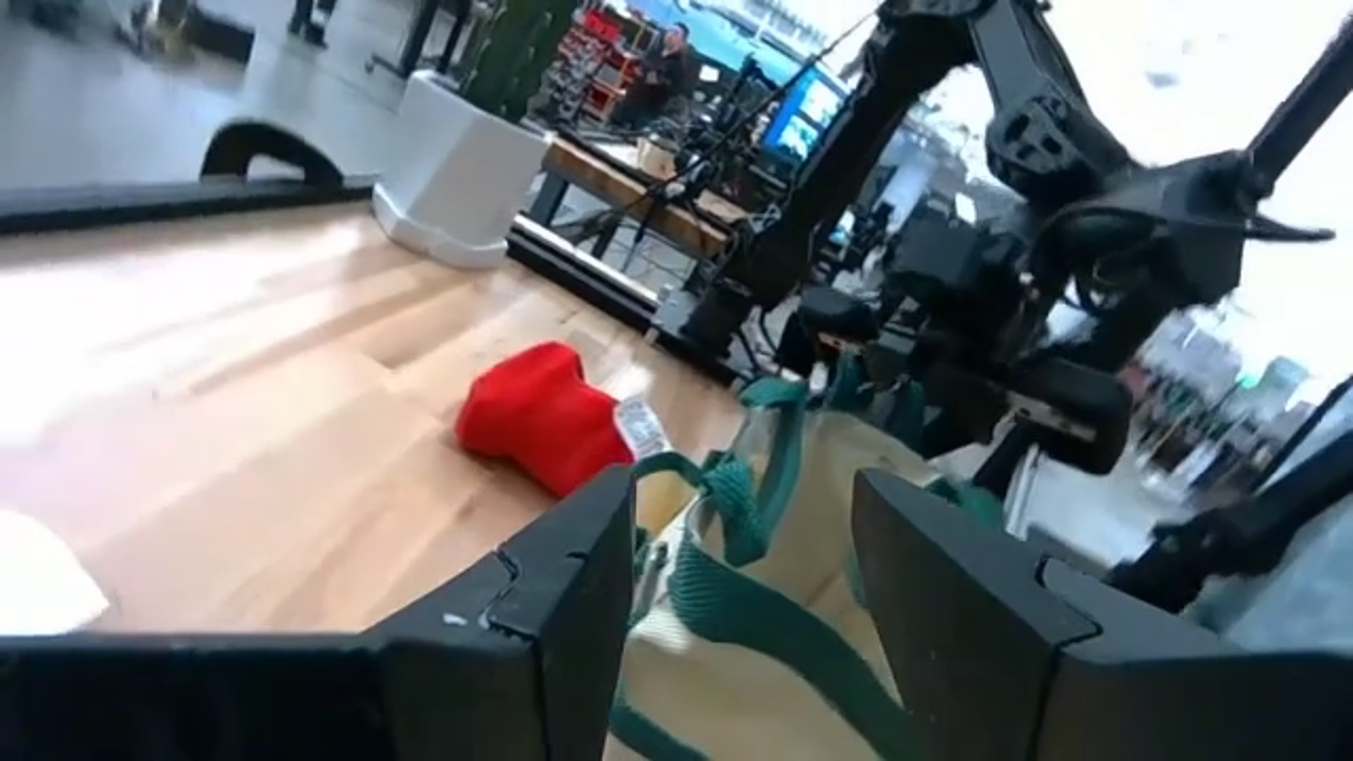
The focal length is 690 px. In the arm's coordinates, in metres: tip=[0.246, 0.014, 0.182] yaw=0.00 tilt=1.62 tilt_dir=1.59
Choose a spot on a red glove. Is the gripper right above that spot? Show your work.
Red glove: at (538, 419)
Spot straight below the gripper: below the picture
Gap right in the picture ≈ -0.038 m
Gap up in the picture ≈ 0.275 m
Picture right, in the arm's axes = (cos(yaw), sin(yaw)) = (cos(0.00), sin(0.00)) = (1.000, 0.000)
Picture up, in the arm's axes = (-sin(yaw), cos(yaw)) = (0.000, 1.000)
Move = gap right × picture right + gap up × picture up = -0.038 × (1.000, 0.000) + 0.275 × (0.000, 1.000) = (-0.038, 0.275) m
New position = tip + move = (0.246, 0.014) + (-0.038, 0.275) = (0.208, 0.289) m
Distance to move = √((-0.038)² + 0.275²) = 0.278 m
Lined up (within 0.02 m)? 0.278 ≥ 0.02, so no
